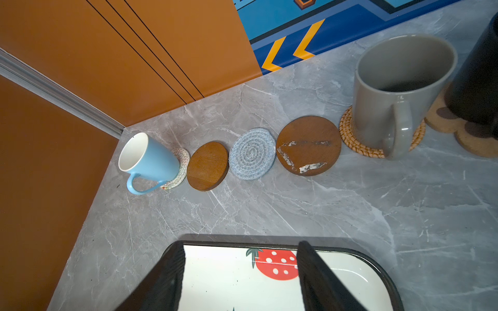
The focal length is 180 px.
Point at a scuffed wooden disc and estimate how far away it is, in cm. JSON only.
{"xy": [309, 145], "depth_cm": 30.3}
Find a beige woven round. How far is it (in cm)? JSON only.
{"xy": [183, 164], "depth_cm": 43.1}
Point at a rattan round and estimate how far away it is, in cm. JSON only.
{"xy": [358, 145], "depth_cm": 27.4}
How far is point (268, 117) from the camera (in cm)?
38.7
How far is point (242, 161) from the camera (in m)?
0.356
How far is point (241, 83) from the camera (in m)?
0.511
